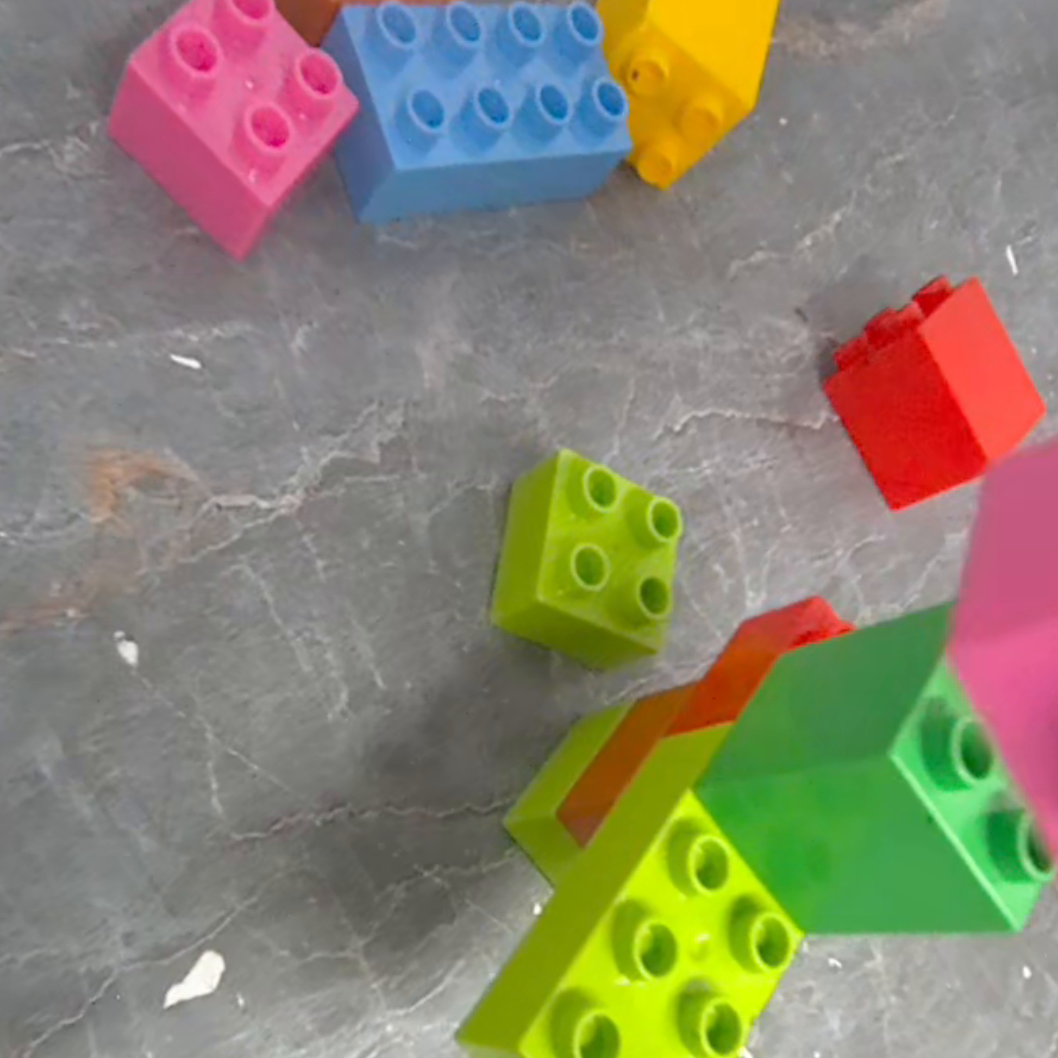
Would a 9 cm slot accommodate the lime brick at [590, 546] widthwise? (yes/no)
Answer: yes
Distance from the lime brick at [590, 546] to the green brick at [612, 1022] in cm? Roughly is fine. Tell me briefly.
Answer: Roughly 9 cm.
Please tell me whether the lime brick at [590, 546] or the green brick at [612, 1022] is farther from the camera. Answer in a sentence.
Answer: The more distant is the lime brick.
